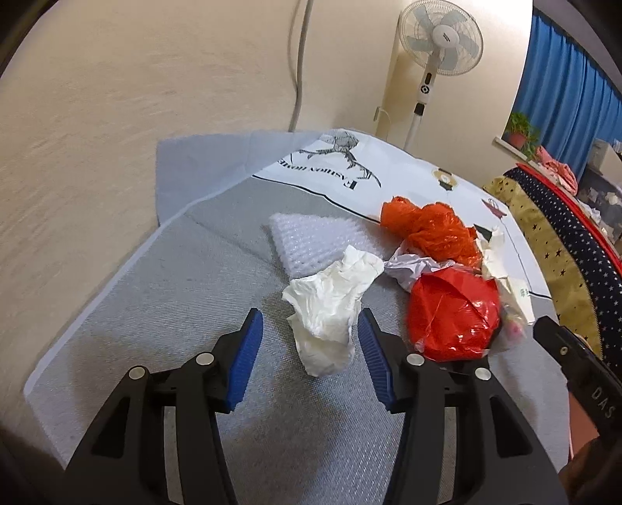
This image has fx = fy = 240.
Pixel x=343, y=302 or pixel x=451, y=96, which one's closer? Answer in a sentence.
Pixel x=343, y=302 is nearer the lens.

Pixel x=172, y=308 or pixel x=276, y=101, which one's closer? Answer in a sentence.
Pixel x=172, y=308 is nearer the lens.

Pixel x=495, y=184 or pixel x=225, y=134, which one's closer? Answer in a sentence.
Pixel x=225, y=134 is nearer the lens.

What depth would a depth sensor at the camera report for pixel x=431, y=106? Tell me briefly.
1108 mm.

